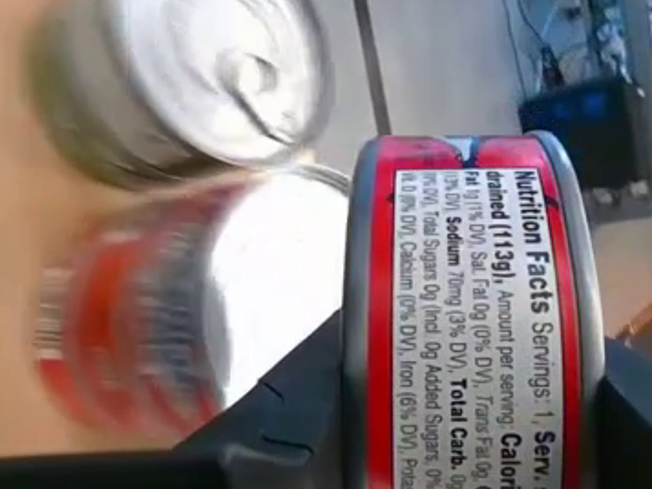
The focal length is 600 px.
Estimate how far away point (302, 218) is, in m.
0.166
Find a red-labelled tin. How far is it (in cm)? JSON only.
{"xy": [470, 356], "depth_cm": 7.4}
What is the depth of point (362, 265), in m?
0.081
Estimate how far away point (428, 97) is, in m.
2.147
